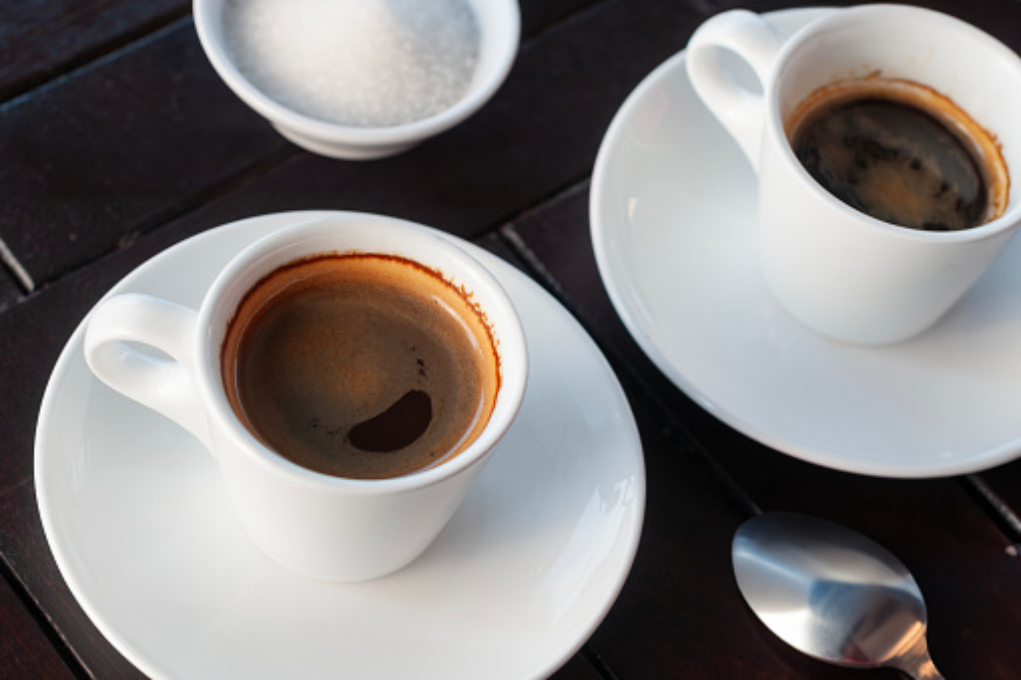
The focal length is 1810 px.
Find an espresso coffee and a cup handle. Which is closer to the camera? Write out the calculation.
Espresso coffee: at (360, 366), depth: about 36.8 cm
Cup handle: at (725, 85), depth: about 42.6 cm
Comparison: 36.8 < 42.6
Answer: espresso coffee
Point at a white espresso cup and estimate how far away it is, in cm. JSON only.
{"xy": [257, 470], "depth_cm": 33.0}
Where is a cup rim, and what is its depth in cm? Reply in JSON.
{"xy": [331, 482], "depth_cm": 32.6}
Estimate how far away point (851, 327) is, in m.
0.418
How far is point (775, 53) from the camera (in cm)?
41.4
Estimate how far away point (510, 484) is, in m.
0.378
